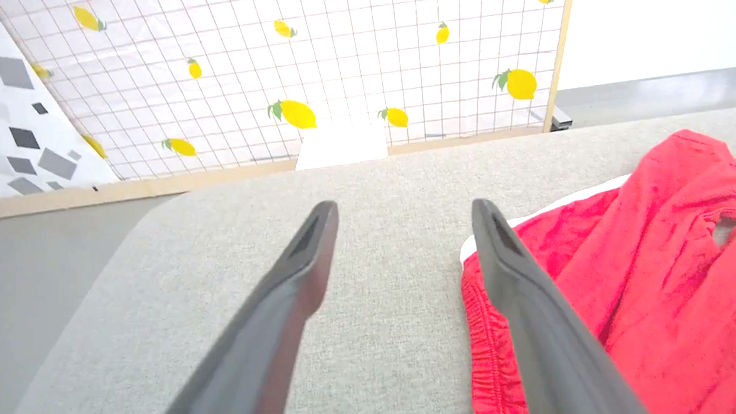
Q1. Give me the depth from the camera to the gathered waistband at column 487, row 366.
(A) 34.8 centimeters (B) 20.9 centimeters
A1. (B) 20.9 centimeters

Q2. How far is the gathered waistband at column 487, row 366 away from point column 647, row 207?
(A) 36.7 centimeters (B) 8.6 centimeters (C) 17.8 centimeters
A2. (C) 17.8 centimeters

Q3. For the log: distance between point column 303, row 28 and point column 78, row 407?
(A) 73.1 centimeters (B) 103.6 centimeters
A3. (A) 73.1 centimeters

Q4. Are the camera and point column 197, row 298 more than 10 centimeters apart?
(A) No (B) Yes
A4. (B) Yes

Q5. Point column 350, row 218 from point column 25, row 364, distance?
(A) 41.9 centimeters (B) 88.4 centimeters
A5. (B) 88.4 centimeters

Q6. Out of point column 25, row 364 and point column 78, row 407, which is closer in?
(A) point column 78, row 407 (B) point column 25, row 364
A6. (A) point column 78, row 407

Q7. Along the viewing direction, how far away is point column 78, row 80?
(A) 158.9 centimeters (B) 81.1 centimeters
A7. (B) 81.1 centimeters

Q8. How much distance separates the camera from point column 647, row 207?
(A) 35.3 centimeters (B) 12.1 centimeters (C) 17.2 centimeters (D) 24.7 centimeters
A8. (D) 24.7 centimeters

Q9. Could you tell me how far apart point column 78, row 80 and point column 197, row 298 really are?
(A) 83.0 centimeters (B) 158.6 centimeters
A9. (A) 83.0 centimeters

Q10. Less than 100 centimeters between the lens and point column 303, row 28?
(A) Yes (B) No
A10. (A) Yes

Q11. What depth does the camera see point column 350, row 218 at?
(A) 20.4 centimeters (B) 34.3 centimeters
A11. (B) 34.3 centimeters

